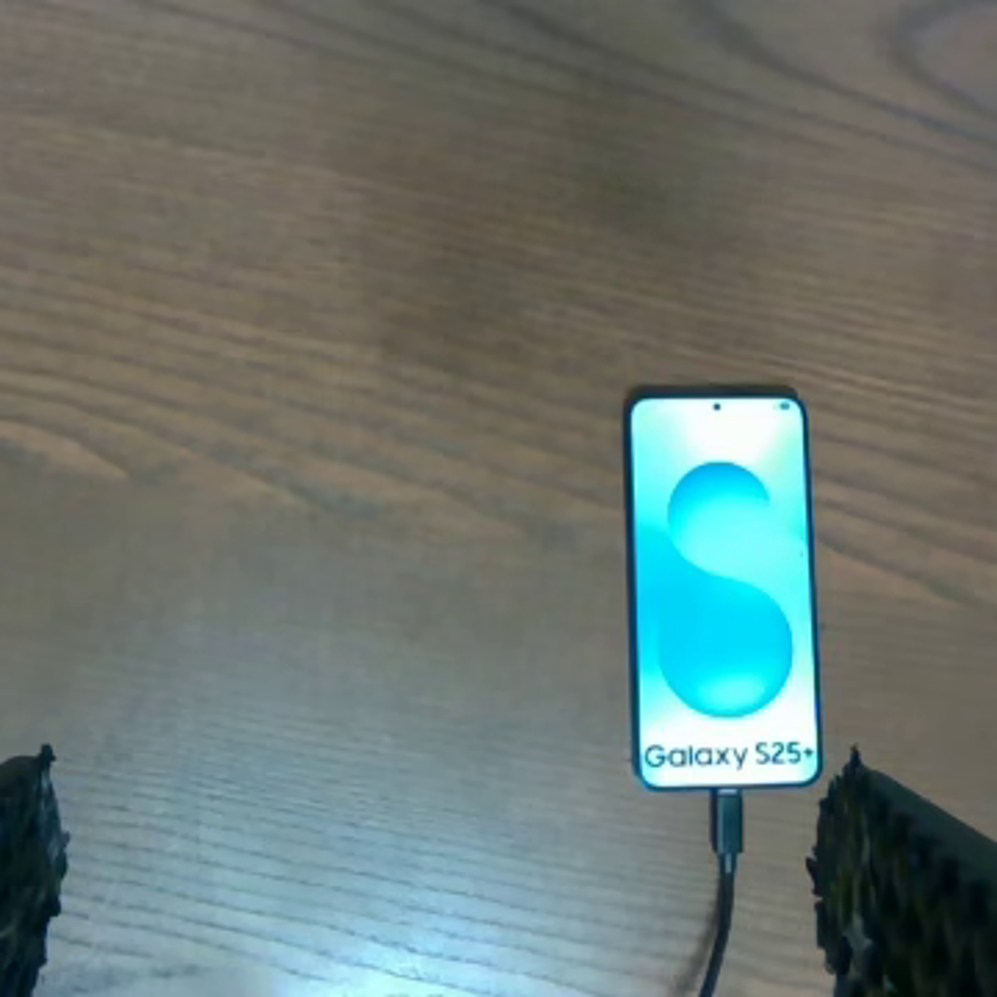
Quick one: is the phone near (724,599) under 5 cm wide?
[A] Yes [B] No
[B] No
